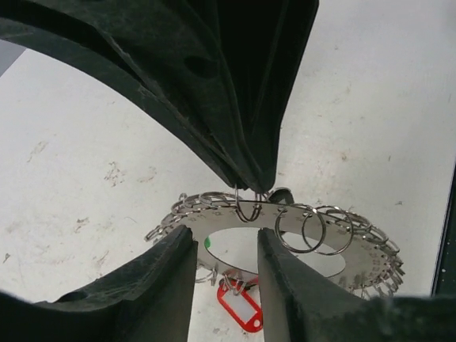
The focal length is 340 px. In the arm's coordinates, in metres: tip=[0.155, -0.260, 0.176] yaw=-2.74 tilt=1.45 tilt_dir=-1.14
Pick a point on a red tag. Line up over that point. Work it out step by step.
Red tag: pixel (241, 306)
Where the gripper would land: (223, 233)
Error right in the picture ~ -0.028 m, after correcting for the viewing angle (in raw pixels, the point is right of the landing spot)
Error up in the picture ~ 0.010 m, after correcting for the viewing angle (in raw pixels, the point is below the landing spot)
Picture right, in the arm's axes = (cos(yaw), sin(yaw)) = (cos(-2.74), sin(-2.74)) = (-0.920, -0.391)
Picture up, in the arm's axes = (-sin(yaw), cos(yaw)) = (0.391, -0.920)
Move = error right * picture right + error up * picture up = -0.028 * (-0.920, -0.391) + 0.010 * (0.391, -0.920) = (0.030, 0.002) m
Target = tip + move = (0.155, -0.260) + (0.030, 0.002) = (0.185, -0.258) m
Distance to move = sqrt(0.030**2 + 0.002**2) = 0.030 m
Lined up already (within 0.02 m)? 0.030 >= 0.02, so no
